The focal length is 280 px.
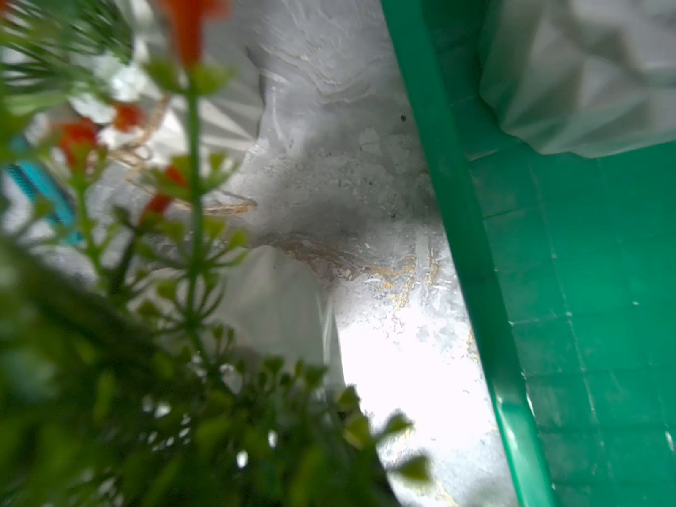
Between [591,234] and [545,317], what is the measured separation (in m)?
0.043

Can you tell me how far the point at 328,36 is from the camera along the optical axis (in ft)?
0.533

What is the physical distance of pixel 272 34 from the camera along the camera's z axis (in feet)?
0.565

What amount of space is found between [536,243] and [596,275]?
0.029 metres

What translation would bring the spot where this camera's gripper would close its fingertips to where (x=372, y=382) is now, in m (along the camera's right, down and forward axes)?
(0.024, 0.027, 0.085)

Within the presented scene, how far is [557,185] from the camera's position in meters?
0.140

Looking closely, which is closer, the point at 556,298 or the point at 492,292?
the point at 492,292

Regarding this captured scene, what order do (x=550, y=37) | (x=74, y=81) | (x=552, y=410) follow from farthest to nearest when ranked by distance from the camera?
(x=552, y=410), (x=74, y=81), (x=550, y=37)

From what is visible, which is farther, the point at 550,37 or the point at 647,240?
the point at 647,240

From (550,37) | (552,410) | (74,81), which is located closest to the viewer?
(550,37)

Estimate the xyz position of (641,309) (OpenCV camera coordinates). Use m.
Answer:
(0.141, 0.024, 0.138)

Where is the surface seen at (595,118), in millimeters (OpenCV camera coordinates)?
(80, -39, 91)

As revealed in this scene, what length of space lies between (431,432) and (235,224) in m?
0.176

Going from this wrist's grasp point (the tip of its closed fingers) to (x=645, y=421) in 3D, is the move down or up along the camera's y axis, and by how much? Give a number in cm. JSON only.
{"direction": "down", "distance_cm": 2.6}

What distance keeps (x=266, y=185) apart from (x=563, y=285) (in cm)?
17.3

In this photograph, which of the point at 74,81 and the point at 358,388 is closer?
the point at 74,81

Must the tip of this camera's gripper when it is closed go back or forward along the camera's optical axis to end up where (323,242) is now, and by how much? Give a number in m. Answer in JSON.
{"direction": "forward", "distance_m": 0.083}

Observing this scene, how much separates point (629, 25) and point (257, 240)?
0.180 metres

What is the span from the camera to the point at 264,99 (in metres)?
0.179

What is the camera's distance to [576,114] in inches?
3.60

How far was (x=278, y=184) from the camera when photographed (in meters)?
0.183

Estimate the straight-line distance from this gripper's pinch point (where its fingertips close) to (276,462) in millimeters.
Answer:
39

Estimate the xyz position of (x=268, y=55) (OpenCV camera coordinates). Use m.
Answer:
(-0.044, -0.115, 0.174)

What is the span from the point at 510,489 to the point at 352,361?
10.8cm

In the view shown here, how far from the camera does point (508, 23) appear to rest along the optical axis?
0.094m

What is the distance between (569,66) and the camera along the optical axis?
0.083 meters

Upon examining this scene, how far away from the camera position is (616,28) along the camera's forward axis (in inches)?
2.63
